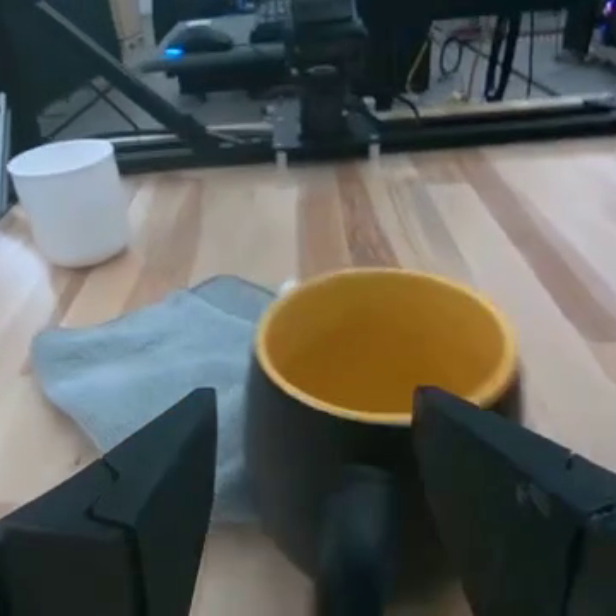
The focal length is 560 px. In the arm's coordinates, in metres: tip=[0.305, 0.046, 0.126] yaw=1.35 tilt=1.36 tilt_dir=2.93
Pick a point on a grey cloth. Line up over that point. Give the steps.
Grey cloth: at (117, 368)
Where the gripper would land: (316, 599)
Gap right in the image ~ -0.107 m
Gap up in the image ~ 0.185 m
Image right, in the arm's axes = (cos(yaw), sin(yaw)) = (cos(1.35), sin(1.35)) = (0.219, 0.976)
Image up, in the arm's axes = (-sin(yaw), cos(yaw)) = (-0.976, 0.219)
Move = gap right * image right + gap up * image up = -0.107 * (0.219, 0.976) + 0.185 * (-0.976, 0.219) = (-0.204, -0.064) m
Target = tip + move = (0.305, 0.046) + (-0.204, -0.064) = (0.101, -0.018) m
Distance to move = sqrt((-0.204)**2 + (-0.064)**2) = 0.214 m
Already lined up (within 0.02 m)? 0.214 >= 0.02, so no
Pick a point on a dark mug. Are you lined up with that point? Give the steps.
Dark mug: at (372, 332)
Where the gripper would land: (316, 599)
Gap right in the image ~ 0.030 m
Gap up in the image ~ 0.106 m
Image right, in the arm's axes = (cos(yaw), sin(yaw)) = (cos(1.35), sin(1.35)) = (0.219, 0.976)
Image up, in the arm's axes = (-sin(yaw), cos(yaw)) = (-0.976, 0.219)
Move = gap right * image right + gap up * image up = 0.030 * (0.219, 0.976) + 0.106 * (-0.976, 0.219) = (-0.097, 0.052) m
Target = tip + move = (0.305, 0.046) + (-0.097, 0.052) = (0.208, 0.098) m
Distance to move = sqrt((-0.097)**2 + 0.052**2) = 0.110 m
Lined up (within 0.02 m)? 0.110 >= 0.02, so no
